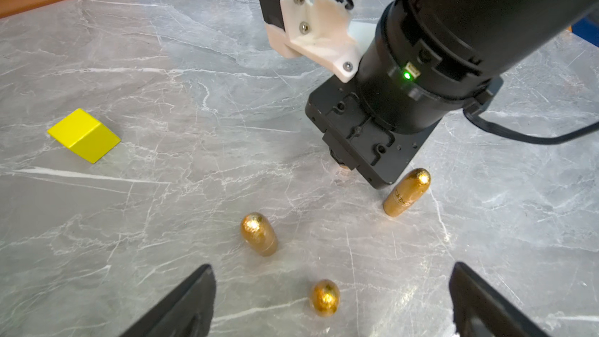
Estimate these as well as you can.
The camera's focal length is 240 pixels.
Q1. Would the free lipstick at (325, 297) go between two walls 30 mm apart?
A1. Yes

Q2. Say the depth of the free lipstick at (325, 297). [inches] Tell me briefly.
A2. The range from the camera to the free lipstick at (325, 297) is 5 in.

